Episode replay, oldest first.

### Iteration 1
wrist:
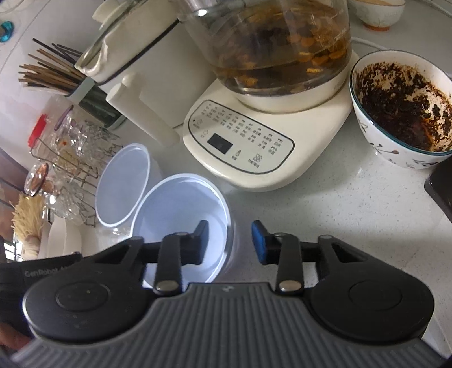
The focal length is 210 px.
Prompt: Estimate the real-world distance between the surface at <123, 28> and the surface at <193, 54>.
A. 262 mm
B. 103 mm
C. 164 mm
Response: B

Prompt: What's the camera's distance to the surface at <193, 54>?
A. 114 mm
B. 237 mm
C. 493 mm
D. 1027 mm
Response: B


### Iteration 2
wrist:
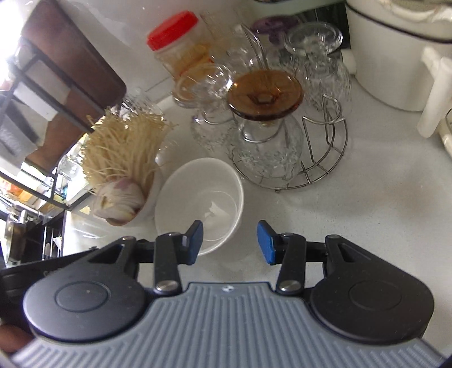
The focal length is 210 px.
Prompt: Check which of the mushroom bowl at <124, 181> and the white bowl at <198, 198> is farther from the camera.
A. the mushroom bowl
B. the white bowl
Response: B

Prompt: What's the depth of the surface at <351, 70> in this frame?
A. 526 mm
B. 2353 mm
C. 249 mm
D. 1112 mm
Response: C

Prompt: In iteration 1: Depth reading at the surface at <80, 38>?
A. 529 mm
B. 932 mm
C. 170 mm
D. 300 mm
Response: D

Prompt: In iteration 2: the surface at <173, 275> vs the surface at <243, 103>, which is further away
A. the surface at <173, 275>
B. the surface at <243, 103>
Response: B


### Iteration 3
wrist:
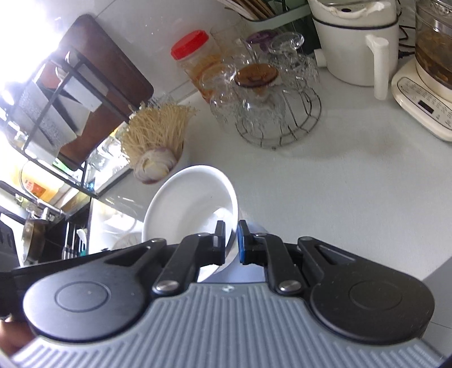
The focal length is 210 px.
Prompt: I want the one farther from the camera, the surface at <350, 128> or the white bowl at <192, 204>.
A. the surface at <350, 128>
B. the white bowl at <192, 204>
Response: A

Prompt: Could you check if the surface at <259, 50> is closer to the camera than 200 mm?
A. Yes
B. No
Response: B

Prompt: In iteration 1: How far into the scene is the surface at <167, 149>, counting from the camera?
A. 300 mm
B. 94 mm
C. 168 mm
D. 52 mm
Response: A

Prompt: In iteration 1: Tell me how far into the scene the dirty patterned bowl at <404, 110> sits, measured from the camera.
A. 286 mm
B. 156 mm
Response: B

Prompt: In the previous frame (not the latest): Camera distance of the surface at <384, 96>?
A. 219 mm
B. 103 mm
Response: A

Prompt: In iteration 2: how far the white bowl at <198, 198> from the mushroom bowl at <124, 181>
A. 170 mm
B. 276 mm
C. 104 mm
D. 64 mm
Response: C

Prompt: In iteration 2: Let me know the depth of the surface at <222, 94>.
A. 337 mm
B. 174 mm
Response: B

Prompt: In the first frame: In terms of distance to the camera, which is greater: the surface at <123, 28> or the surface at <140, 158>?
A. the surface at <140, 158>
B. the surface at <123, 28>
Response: A

